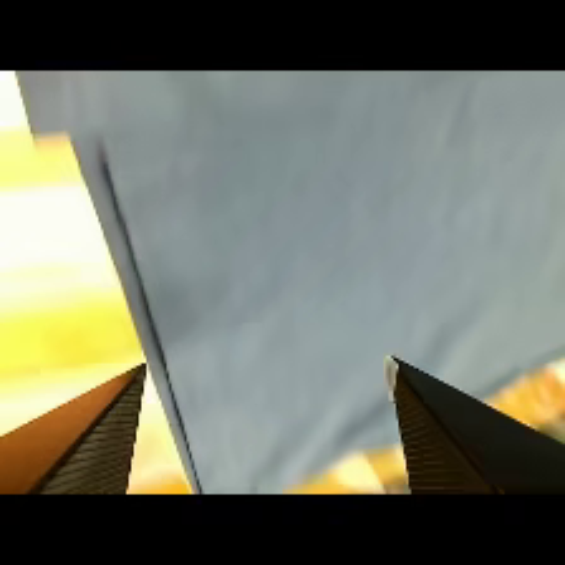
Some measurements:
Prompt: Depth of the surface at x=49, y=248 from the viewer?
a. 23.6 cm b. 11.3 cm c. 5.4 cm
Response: a.

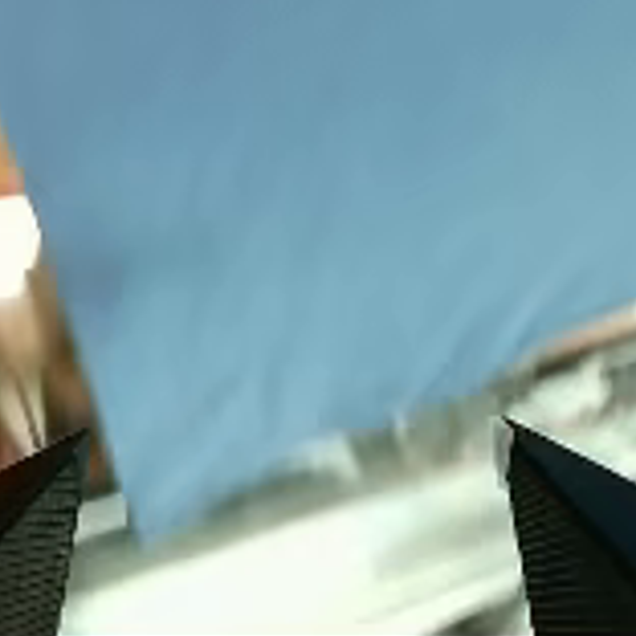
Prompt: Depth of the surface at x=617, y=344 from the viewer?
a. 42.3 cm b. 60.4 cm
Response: a.

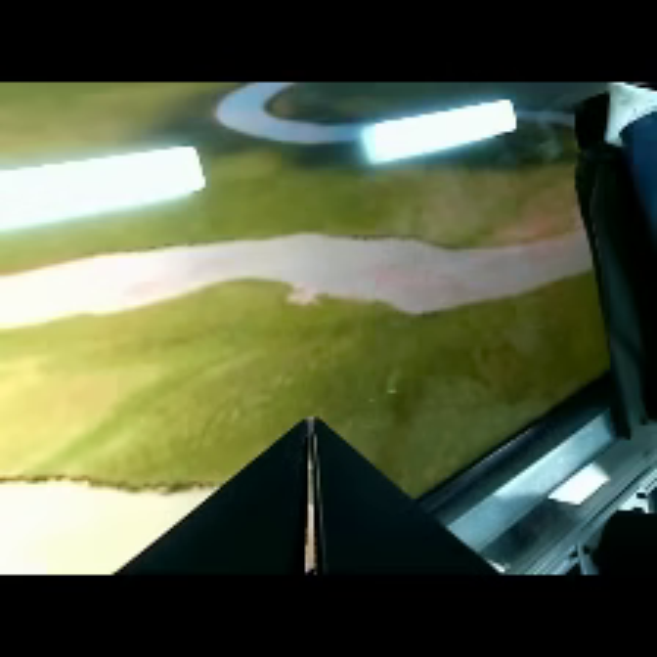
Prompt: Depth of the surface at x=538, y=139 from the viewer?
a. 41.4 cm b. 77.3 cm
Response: b.

